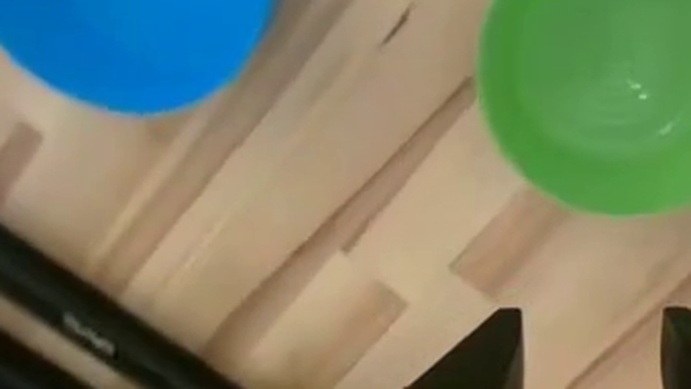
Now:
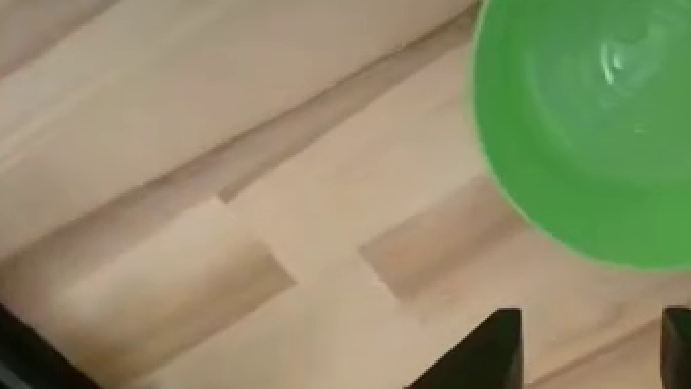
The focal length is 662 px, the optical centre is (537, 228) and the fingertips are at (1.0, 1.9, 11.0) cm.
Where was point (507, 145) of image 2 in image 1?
[532, 157]
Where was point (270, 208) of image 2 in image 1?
[378, 251]
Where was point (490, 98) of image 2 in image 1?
[507, 128]
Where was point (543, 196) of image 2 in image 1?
[570, 185]
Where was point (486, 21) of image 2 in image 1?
[482, 71]
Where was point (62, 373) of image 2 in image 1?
out of view
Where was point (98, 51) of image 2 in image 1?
[243, 171]
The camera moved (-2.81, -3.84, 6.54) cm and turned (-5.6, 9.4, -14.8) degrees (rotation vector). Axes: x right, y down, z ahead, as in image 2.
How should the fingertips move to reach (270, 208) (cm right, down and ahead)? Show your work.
Match in image 1: (378, 251)
Lens distortion: small
Without the rotation = (378, 251) rotated by (5.6, -9.4, 14.8) degrees = (265, 128)
Parallax in y = 128 - 208 = -80 px
Pixels from centre = 128 - 228 = -100 px
Depth = (focal length * move down - pixels from centre * move ahead) / parallax = (662 * (-3.84) - (-100) * 6.54) / (-80) = (-2542.08 - (-654)) / (-80) = -1888.08 / (-80) = 23.6 cm
Right of the camera = (x - centre x) * depth / focal length = (270 - 537) * 23.6 / 662 = -9.5 cm
Down from the camera = (y - centre y) * depth / focal length = (208 - 228) * 23.6 / 662 = -0.7 cm
From the fingertips = (right, down, depth) - fingertips = (-9.5, -0.7, 23.6) - (1.0, 1.9, 11.0) = (-10.5, -2.6, 12.6) cm
Would closing now pinch that exact spot? no
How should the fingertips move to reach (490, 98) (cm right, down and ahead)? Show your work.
Match in image 1: (507, 128)
Lens distortion: small
Without the rotation = (507, 128) rotated by (5.6, -9.4, 14.8) degrees = (432, 40)
Parallax in x = 432 - 490 = -58 px
Pixels from centre = 432 - 537 = -105 px
Depth = (focal length * move right - pixels from centre * move ahead) / parallax = (662 * (-2.81) - (-105) * 6.54) / (-58) = (-1860.22 - (-686.7)) / (-58) = -1173.52 / (-58) = 20.2 cm
Right of the camera = (x - centre x) * depth / focal length = (490 - 537) * 20.2 / 662 = -1.4 cm
Down from the camera = (y - centre y) * depth / focal length = (98 - 228) * 20.2 / 662 = -4.0 cm
From the fingertips = (right, down, depth) - fingertips = (-1.4, -4.0, 20.2) - (1.0, 1.9, 11.0) = (-2.4, -5.9, 9.2) cm
Would closing now pinch that exact spot? no
